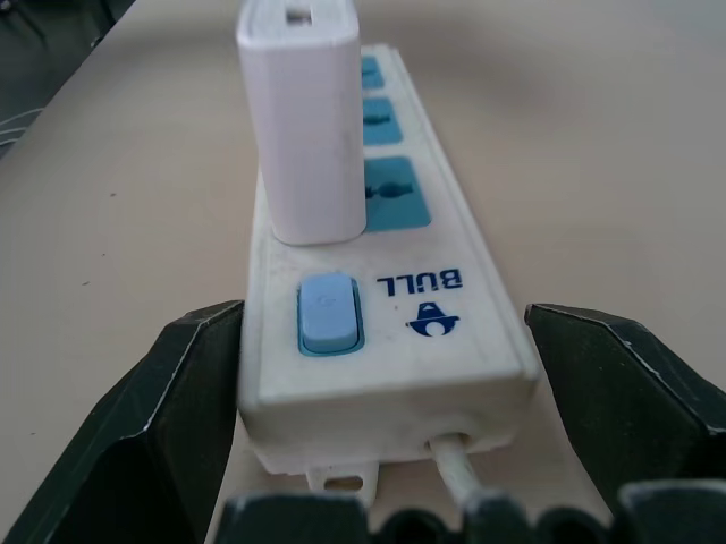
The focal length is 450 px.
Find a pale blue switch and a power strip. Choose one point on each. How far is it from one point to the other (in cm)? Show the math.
Pale blue switch: at (326, 303), depth ≈ 8.9 cm
Power strip: at (442, 363), depth ≈ 8.7 cm
Gap in the image plane ≈ 2.6 cm
Depth gap = 8.9 − 8.7 = 0.2 cm
Straight-line distance = √(gap in the image plane² + depth gap²) = √(2.6² + 0.2²) = 2.6 cm
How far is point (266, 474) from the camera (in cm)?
11.3
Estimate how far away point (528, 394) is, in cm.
8.8
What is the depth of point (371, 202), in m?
0.123
